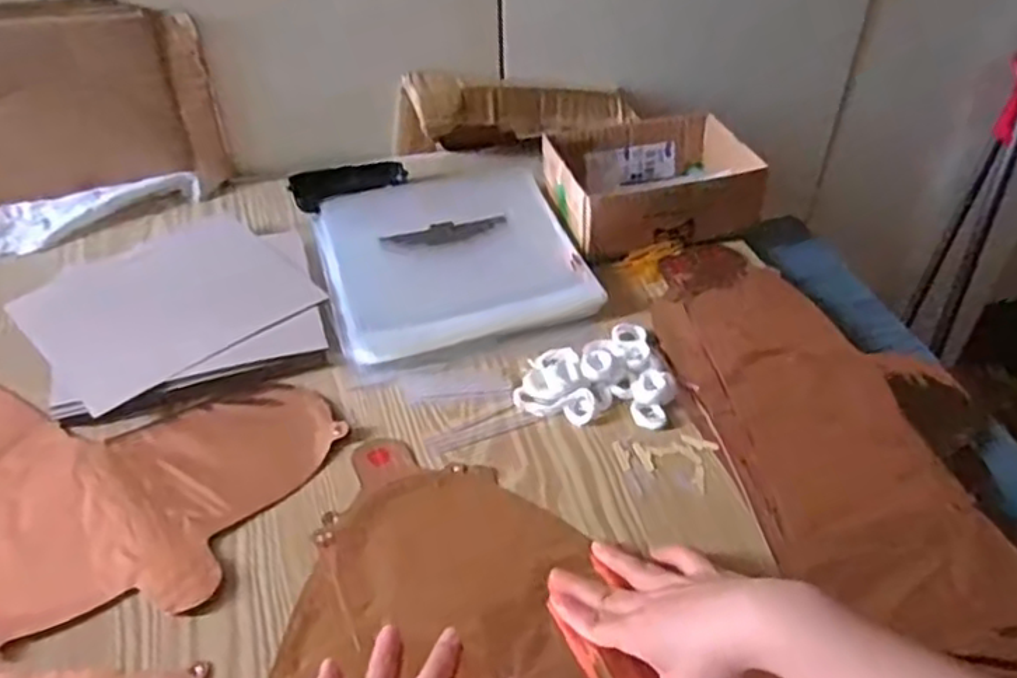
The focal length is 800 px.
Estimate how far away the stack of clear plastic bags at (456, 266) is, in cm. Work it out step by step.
Endpoints: (335, 324), (590, 266)
Actual size: about 23.4 cm
Size in the image = sqrt((590 - 335)^2 + (324 - 266)^2) = 262 px
Distance from the camera = focal length * actual size / size in the image = 800 * 23.4 / 262 = 71.5 cm
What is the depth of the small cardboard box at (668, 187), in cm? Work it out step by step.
Endpoints: (552, 203), (766, 165)
Actual size: about 21.4 cm
Size in the image = sqrt((766 - 552)^2 + (203 - 165)^2) = 217 px
Distance from the camera = focal length * actual size / size in the image = 800 * 21.4 / 217 = 78.9 cm
